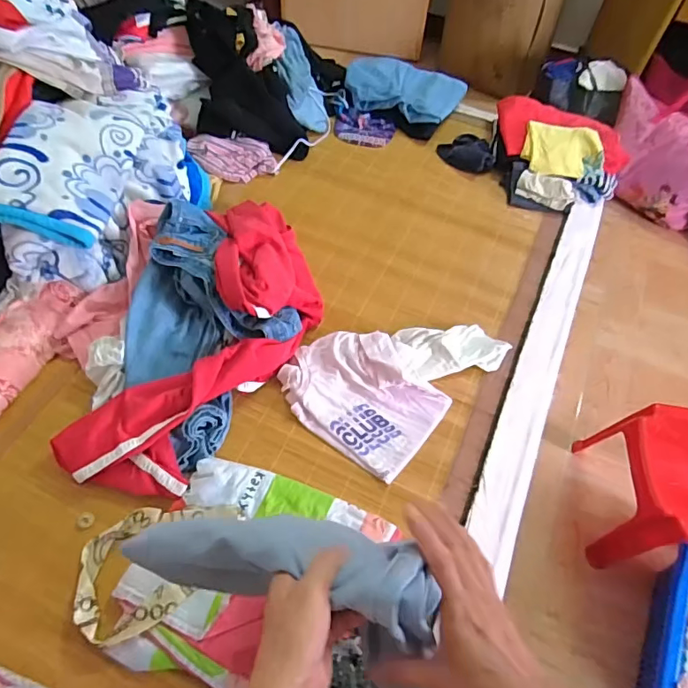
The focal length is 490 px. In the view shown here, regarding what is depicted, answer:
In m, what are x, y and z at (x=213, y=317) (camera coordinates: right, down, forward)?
(-0.239, -0.049, 0.903)

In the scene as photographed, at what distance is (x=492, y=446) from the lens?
860 millimetres

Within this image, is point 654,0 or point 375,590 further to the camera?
point 654,0

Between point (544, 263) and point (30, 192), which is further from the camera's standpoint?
point (544, 263)

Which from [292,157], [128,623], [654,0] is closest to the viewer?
[128,623]

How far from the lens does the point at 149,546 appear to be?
17.42 inches

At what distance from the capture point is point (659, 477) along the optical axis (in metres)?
1.040

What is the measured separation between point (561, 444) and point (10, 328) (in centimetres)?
139.6

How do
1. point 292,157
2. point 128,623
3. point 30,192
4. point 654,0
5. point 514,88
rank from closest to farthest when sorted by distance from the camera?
point 128,623 → point 30,192 → point 292,157 → point 654,0 → point 514,88

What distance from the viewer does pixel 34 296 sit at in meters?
0.922

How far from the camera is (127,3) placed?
1116 mm

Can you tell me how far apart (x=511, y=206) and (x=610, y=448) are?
717mm

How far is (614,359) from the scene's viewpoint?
1.564 meters

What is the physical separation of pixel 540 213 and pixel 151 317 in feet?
2.928

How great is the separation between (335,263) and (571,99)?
1.404m

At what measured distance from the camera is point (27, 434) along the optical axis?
84.0cm

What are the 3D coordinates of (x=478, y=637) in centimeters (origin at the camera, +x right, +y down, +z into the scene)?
(9.6, 20.8, 35.1)

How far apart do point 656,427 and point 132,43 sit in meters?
1.498

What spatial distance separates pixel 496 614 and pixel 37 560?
693 mm

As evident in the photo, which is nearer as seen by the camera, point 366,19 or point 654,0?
point 654,0

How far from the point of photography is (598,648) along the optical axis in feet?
3.813

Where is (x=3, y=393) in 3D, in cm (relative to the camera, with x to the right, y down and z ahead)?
(-59.2, 8.7, 85.6)

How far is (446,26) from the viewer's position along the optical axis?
2242 mm
